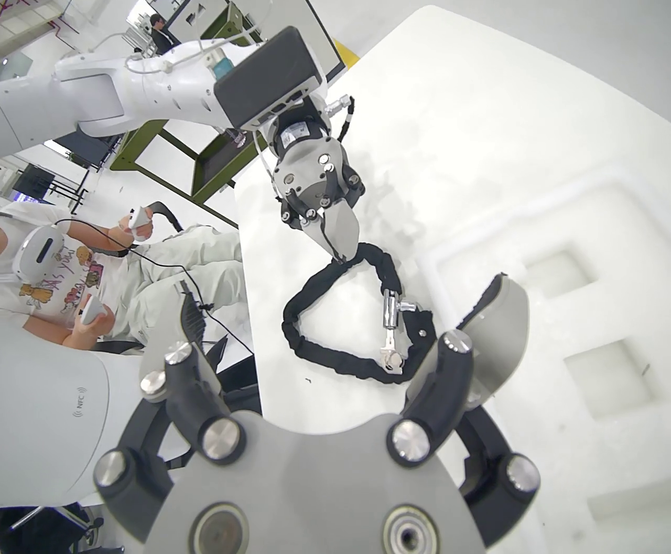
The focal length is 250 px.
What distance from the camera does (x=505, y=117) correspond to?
0.306 meters

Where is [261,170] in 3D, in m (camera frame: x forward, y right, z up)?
(0.628, -0.163, 0.244)

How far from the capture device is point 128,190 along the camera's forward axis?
375.2 centimetres

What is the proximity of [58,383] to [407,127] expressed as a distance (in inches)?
24.43

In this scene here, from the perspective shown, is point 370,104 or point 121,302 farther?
point 121,302

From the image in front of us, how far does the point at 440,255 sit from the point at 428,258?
13 mm

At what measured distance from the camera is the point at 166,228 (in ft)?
8.114

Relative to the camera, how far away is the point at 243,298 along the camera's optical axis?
0.795 m

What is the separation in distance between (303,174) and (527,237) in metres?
0.221

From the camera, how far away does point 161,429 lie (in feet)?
0.252

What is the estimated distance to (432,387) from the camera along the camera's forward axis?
0.070 m

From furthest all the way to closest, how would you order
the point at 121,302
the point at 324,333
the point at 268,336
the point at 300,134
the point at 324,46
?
1. the point at 324,46
2. the point at 121,302
3. the point at 268,336
4. the point at 324,333
5. the point at 300,134

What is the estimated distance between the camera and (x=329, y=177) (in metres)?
0.227

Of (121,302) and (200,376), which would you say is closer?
(200,376)

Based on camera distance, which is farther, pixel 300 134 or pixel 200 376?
pixel 300 134

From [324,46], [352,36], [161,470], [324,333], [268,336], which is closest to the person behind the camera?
[161,470]

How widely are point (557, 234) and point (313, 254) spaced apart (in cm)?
31.7

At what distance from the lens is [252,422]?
6.2 cm

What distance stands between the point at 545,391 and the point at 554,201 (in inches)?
6.53

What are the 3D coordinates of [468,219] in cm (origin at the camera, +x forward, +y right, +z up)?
(29.8, 17.4, 5.9)

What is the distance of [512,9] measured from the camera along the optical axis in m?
1.063

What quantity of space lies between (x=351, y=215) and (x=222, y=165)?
1.180 metres

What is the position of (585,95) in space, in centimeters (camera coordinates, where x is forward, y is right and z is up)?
(25.5, 30.4, 20.2)
